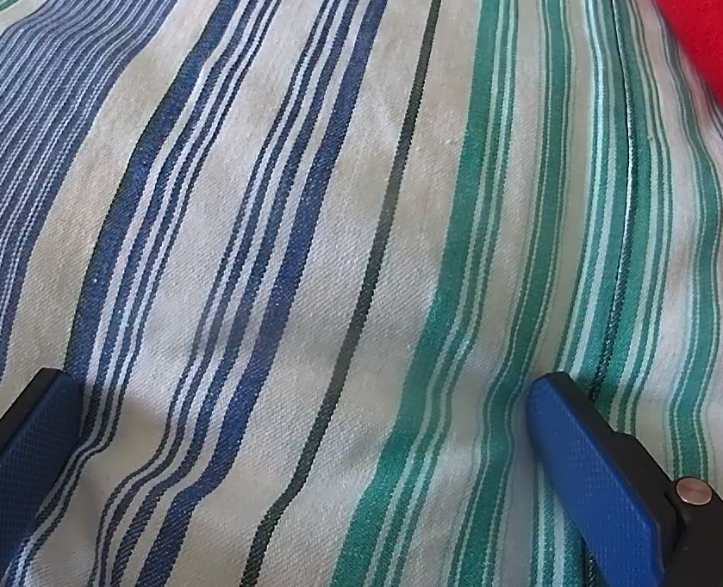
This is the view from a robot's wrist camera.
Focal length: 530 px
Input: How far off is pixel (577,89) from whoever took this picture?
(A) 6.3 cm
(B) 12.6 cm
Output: B
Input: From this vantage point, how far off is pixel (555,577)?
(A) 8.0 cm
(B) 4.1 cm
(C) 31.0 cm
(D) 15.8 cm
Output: A
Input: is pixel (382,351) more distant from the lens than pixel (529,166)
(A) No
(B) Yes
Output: A
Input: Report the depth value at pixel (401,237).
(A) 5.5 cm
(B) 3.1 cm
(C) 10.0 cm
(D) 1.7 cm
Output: C
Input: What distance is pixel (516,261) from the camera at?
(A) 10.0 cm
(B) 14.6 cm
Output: A
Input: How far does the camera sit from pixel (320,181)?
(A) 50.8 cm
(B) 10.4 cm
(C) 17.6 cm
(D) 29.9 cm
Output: B
